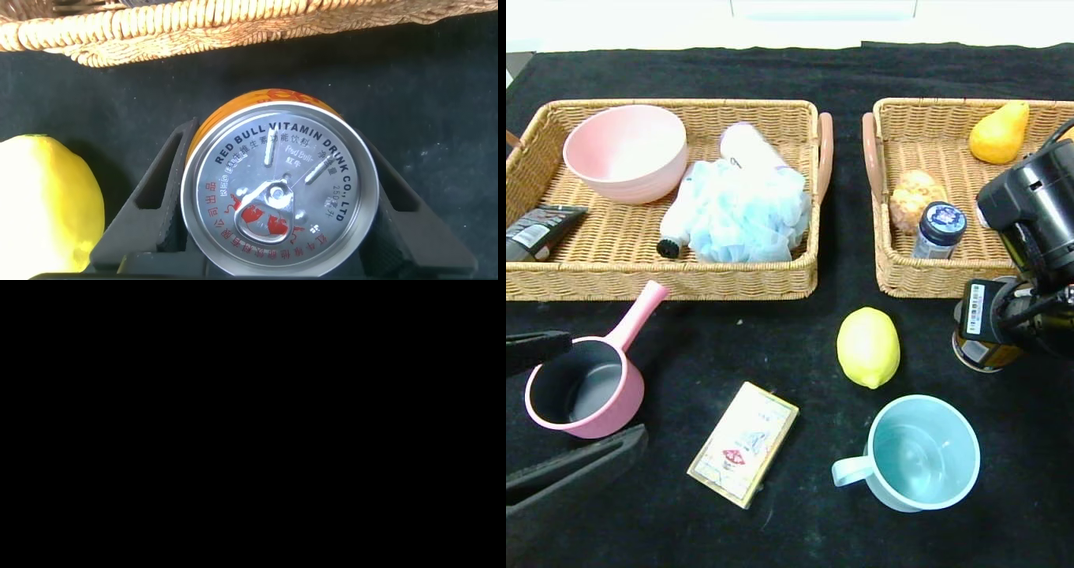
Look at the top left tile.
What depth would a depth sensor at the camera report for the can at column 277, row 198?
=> It's roughly 8.7 centimetres from the lens.
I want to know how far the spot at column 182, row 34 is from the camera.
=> Around 10.8 centimetres.
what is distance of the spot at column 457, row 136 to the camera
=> The camera is 15.5 centimetres from the spot at column 457, row 136.
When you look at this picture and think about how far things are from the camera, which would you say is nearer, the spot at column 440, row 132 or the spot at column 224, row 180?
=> Going with the spot at column 224, row 180.
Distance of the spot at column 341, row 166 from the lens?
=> Roughly 8.7 centimetres.
